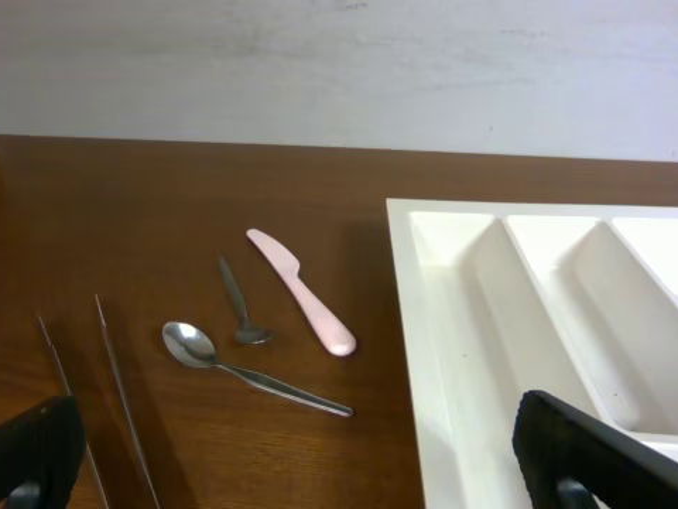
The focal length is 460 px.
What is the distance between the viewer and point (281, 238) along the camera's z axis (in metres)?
0.435

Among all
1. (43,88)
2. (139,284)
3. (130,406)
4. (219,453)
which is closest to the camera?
(219,453)

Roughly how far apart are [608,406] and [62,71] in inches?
27.46

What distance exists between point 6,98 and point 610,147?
809 mm

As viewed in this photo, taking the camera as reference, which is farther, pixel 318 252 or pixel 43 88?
pixel 43 88

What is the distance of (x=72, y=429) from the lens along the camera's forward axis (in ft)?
0.289

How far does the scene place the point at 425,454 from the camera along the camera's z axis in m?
0.209

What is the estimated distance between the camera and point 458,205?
39.1 centimetres

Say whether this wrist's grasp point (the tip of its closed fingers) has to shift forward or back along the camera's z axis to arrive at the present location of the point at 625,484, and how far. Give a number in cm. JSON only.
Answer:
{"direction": "back", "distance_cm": 2.7}

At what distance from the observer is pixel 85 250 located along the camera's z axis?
40.8 centimetres

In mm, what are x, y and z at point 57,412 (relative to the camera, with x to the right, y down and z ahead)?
(-53, 30, 82)

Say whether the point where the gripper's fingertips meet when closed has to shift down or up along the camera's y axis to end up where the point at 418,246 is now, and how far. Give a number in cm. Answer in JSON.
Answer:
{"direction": "up", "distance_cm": 4.1}

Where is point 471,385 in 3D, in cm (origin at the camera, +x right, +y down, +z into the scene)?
(8.7, 8.7, 31.1)

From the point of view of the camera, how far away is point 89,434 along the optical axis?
0.260m

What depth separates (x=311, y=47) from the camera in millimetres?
547

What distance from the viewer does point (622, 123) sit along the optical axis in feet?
1.876

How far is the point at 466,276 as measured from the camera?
399mm

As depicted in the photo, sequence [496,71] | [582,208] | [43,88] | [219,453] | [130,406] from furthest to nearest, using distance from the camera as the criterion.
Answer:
1. [43,88]
2. [496,71]
3. [582,208]
4. [130,406]
5. [219,453]

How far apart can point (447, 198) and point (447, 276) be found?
0.430ft

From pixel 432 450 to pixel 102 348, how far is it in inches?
9.36

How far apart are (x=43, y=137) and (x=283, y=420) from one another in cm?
58.8

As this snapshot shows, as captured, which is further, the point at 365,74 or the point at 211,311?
the point at 365,74

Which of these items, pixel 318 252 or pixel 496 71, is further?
pixel 496 71

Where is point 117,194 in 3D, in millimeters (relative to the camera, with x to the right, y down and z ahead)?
(-248, -67, 496)

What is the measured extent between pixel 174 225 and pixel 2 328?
0.174 meters

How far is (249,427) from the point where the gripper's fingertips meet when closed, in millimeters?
195

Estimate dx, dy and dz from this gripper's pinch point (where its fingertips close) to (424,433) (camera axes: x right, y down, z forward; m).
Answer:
(0.048, 0.050, 0.124)
